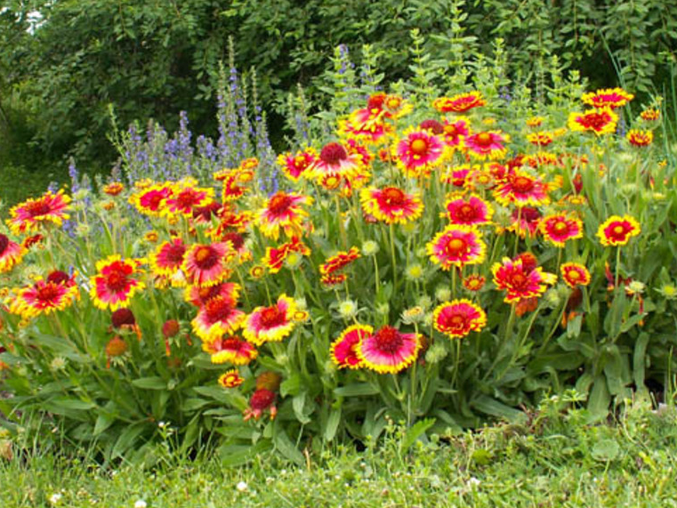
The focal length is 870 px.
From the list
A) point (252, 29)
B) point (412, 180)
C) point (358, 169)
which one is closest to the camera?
point (358, 169)

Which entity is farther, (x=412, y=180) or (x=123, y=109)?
(x=123, y=109)

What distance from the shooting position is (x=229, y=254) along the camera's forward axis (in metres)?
2.37

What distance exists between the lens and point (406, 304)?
8.51 feet

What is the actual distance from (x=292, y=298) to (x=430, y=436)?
56cm

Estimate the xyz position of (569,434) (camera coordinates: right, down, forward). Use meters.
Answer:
(0.61, 0.47, 2.27)

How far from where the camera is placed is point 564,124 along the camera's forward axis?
4102 mm

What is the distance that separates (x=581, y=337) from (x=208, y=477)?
3.75ft

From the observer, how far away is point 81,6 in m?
6.97

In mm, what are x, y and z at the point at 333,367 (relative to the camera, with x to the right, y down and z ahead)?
(-14, 306, 2333)

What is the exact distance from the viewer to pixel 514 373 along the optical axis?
2.45 meters

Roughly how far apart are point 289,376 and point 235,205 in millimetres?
747

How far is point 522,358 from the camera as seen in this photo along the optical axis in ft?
8.39

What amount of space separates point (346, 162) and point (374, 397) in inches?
27.0

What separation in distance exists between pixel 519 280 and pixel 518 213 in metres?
0.34

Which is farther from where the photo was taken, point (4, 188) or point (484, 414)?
point (4, 188)

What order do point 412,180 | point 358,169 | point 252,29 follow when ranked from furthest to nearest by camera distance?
1. point 252,29
2. point 412,180
3. point 358,169

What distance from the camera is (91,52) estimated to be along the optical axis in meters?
7.36

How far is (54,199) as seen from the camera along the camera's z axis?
2534 millimetres

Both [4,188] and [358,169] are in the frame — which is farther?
[4,188]

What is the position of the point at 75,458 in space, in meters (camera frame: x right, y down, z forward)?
(-0.79, 0.61, 2.60)

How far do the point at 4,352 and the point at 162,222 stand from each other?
643mm

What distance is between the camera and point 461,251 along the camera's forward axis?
2.20 meters
